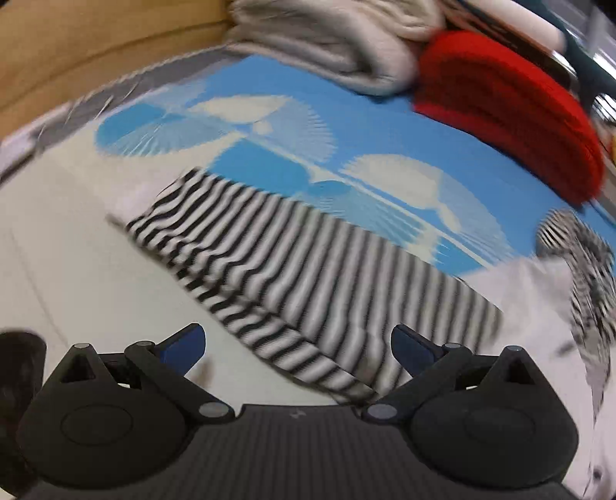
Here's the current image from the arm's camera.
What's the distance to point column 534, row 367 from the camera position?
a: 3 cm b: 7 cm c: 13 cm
b
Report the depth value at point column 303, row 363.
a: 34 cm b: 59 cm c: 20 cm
c
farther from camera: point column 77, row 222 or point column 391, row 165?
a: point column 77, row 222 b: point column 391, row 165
b
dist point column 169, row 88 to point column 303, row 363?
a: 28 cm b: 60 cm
b
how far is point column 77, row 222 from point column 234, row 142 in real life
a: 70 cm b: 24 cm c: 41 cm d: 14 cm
b
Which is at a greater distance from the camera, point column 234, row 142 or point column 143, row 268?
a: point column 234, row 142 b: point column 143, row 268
a
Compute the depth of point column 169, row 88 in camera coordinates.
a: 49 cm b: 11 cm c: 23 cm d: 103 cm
a
